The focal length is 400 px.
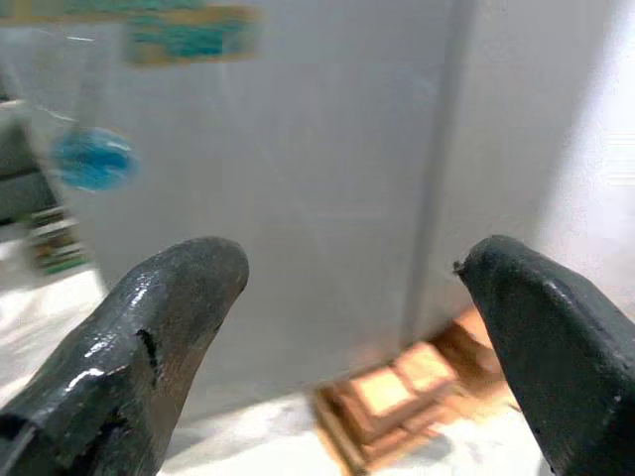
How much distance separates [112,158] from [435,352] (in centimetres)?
70.0

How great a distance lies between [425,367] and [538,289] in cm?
79.4

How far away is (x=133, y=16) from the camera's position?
12.67 inches

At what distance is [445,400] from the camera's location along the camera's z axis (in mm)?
812

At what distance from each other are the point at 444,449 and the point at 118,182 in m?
0.823

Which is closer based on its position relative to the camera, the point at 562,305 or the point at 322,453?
the point at 562,305

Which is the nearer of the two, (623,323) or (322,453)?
(623,323)

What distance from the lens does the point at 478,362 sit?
2.782 ft

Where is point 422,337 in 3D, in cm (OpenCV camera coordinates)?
(21.5, 21.5, 81.5)

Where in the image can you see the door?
(297, 149)

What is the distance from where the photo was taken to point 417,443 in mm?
835

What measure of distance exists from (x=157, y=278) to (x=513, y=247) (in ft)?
0.237

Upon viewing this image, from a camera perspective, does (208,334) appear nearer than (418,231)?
Yes

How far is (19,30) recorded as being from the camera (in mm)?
299

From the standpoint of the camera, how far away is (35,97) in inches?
12.79

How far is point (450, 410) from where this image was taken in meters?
0.842

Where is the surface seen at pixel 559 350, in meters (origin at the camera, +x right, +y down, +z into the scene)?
(0.041, 0.020, 0.068)

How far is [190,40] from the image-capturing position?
1.148ft
